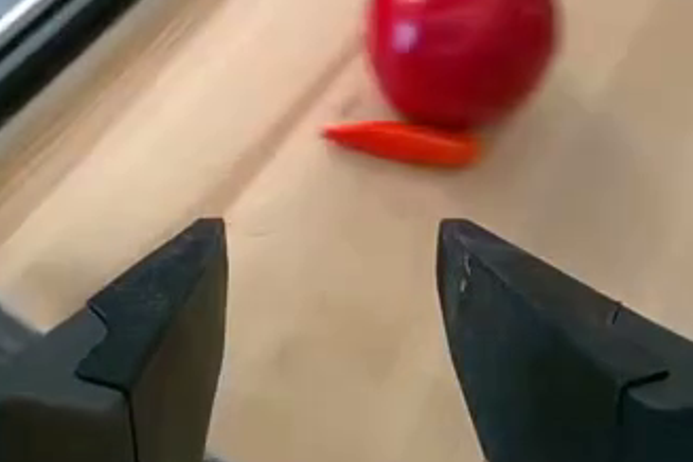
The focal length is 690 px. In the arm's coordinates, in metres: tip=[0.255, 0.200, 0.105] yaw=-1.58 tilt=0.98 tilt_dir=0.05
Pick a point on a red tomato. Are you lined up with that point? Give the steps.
Red tomato: pixel (465, 1)
Going straight down, the gripper lands at: (347, 427)
Offset right in the image ≈ 0.045 m
Offset up in the image ≈ 0.113 m
Image right, in the arm's axes = (cos(yaw), sin(yaw)) = (cos(-1.58), sin(-1.58)) = (-0.009, -1.000)
Image up, in the arm's axes = (-sin(yaw), cos(yaw)) = (1.000, -0.009)
Move = offset right · image right + offset up · image up = 0.045 · (-0.009, -1.000) + 0.113 · (1.000, -0.009) = (0.113, -0.046) m
New position = tip + move = (0.255, 0.200) + (0.113, -0.046) = (0.368, 0.154) m
Distance to move = √(0.113² + (-0.046)²) = 0.122 m
Lined up (within 0.02 m)? 0.122 ≥ 0.02, so no
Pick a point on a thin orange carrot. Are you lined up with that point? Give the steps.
Thin orange carrot: pixel (397, 140)
Going straight down, the gripper lands at: (347, 427)
Offset right in the image ≈ 0.024 m
Offset up in the image ≈ 0.094 m
Image right, in the arm's axes = (cos(yaw), sin(yaw)) = (cos(-1.58), sin(-1.58)) = (-0.009, -1.000)
Image up, in the arm's axes = (-sin(yaw), cos(yaw)) = (1.000, -0.009)
Move = offset right · image right + offset up · image up = 0.024 · (-0.009, -1.000) + 0.094 · (1.000, -0.009) = (0.094, -0.025) m
New position = tip + move = (0.255, 0.200) + (0.094, -0.025) = (0.349, 0.175) m
Distance to move = √(0.094² + (-0.025)²) = 0.097 m
Lined up (within 0.02 m)? 0.097 ≥ 0.02, so no
